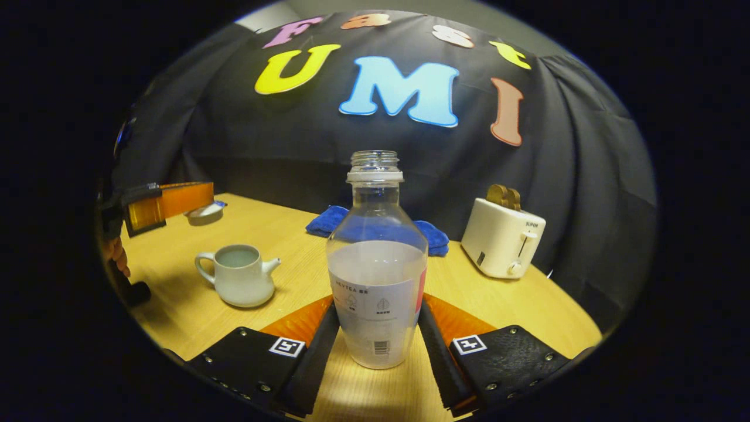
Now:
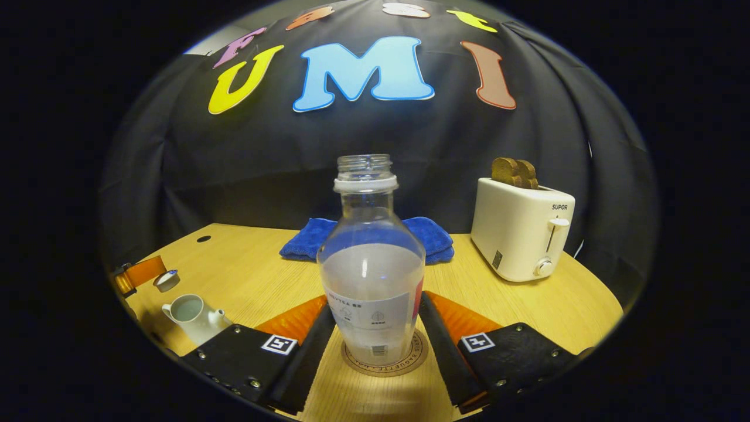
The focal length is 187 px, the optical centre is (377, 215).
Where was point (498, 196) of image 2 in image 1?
[488, 212]
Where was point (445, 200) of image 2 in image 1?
[446, 210]
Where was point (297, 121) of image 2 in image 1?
[339, 120]
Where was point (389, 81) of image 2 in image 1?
[425, 105]
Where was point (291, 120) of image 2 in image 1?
[334, 118]
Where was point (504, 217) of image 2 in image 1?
[489, 228]
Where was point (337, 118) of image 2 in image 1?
[375, 126]
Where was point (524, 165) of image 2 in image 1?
[512, 193]
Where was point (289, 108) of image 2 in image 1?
[335, 107]
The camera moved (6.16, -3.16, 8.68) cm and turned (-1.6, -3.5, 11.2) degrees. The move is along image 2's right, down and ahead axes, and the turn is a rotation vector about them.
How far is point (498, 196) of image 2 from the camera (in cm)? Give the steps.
Match in image 1: (488, 212)
Lens distortion: too large to triangulate
Depth by eye ≈ 24.8 cm
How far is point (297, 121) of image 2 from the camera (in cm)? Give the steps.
Match in image 1: (339, 120)
Lens distortion: too large to triangulate
Depth by eye ≈ 38.9 cm
